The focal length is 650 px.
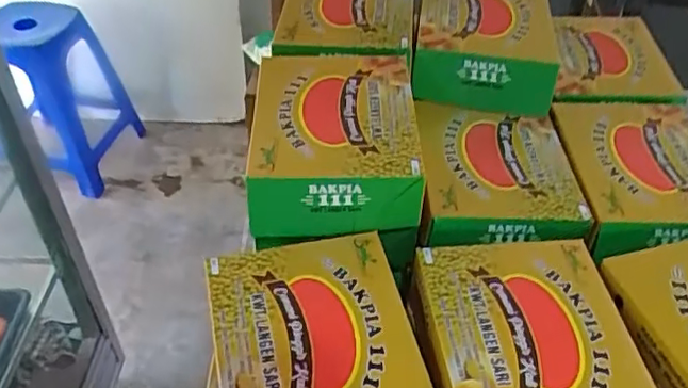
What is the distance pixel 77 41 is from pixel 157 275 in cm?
67.6

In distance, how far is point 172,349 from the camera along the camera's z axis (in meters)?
1.461

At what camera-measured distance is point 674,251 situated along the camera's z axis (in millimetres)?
460

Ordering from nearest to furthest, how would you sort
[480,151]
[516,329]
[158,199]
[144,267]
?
[516,329], [480,151], [144,267], [158,199]

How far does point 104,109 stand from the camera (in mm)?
1926

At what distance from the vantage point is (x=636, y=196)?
0.503 meters

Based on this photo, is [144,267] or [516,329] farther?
[144,267]

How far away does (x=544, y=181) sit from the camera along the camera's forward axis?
0.511 m

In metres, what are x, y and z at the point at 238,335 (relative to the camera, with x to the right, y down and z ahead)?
(-0.067, 0.090, 0.418)

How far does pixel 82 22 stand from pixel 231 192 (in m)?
0.627

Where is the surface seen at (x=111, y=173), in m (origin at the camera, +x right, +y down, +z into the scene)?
(-0.676, -0.061, 1.908)

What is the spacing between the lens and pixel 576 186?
1.669ft

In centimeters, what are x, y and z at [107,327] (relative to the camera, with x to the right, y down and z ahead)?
(-47.7, 26.9, 132.7)

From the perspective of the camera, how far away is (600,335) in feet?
1.363

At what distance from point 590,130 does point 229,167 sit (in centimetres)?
144.8

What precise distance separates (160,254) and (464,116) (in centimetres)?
125.6

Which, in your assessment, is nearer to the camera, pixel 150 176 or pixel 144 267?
pixel 144 267

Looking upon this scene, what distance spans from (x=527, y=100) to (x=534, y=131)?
2.8 cm

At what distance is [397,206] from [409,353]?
0.108 metres

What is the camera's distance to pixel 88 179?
1897 mm

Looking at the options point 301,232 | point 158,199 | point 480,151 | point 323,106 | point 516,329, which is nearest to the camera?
point 516,329

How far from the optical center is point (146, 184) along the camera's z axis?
72.46 inches
